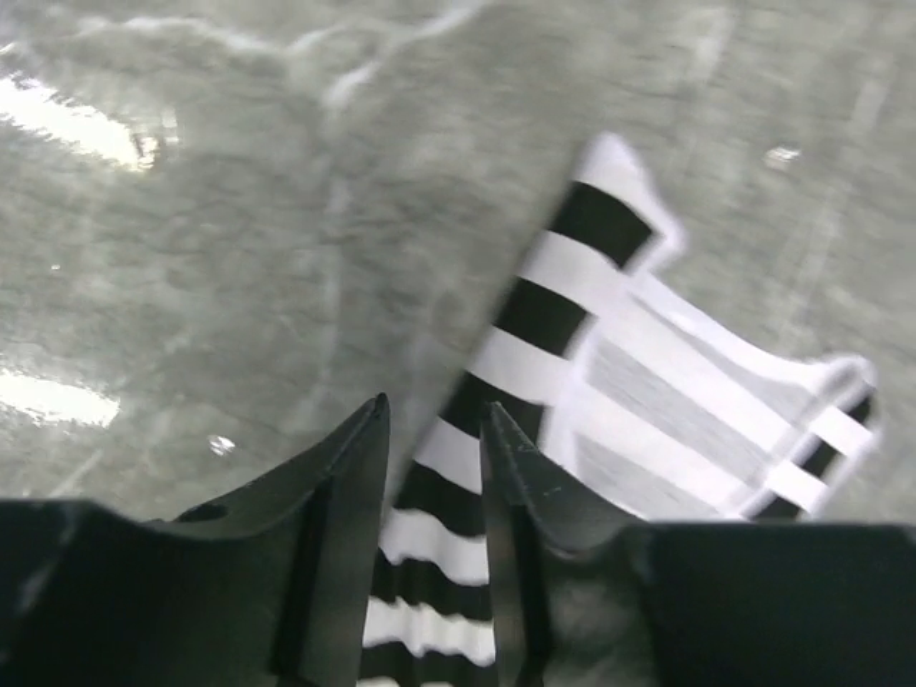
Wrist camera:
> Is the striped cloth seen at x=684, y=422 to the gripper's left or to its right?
right
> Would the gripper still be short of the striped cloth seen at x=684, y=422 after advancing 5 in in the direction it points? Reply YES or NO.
NO
